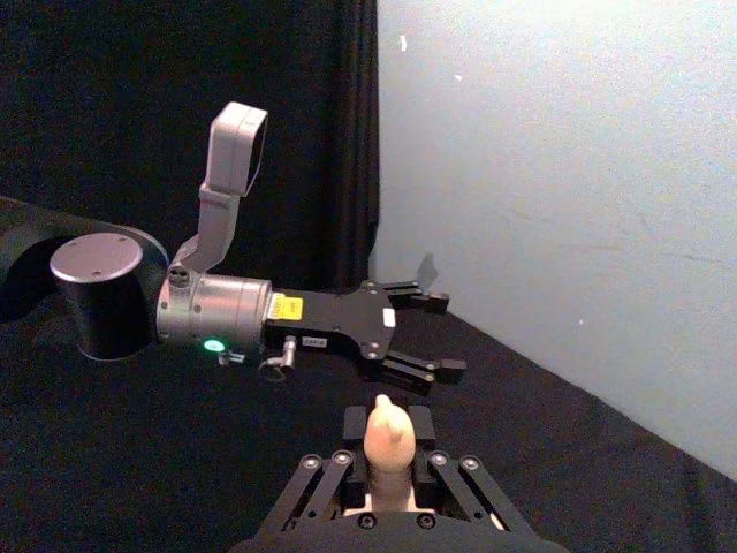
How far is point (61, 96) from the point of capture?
28.00 inches

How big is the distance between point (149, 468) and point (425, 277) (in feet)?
1.85

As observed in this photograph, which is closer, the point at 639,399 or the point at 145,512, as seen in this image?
the point at 145,512

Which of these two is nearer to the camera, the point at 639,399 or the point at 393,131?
the point at 639,399

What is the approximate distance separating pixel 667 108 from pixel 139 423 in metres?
0.58

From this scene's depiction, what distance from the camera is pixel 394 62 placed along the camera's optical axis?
2.817 feet

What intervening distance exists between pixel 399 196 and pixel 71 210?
0.58 m

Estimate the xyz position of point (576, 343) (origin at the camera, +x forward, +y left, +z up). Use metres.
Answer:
(0.538, -0.251, -0.080)

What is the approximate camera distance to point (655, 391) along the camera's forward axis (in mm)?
454

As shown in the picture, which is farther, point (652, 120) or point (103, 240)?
point (652, 120)

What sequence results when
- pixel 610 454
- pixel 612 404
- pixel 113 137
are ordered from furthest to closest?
pixel 113 137
pixel 612 404
pixel 610 454

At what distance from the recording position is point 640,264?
0.46 m

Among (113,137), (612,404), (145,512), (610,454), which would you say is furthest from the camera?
(113,137)

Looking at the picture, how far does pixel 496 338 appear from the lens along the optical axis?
2.187 feet

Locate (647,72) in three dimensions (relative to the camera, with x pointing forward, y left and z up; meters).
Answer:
(0.432, -0.271, 0.197)

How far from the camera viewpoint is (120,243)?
0.33 meters

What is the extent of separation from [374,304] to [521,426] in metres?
0.22

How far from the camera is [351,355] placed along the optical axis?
1.099ft

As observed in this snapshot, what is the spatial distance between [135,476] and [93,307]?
0.502 feet

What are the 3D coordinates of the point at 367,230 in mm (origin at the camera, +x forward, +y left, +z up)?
(987, -5, 99)

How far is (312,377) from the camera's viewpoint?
53.3 cm

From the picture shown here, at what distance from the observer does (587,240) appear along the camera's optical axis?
1.674 ft

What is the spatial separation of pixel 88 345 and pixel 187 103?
603 millimetres
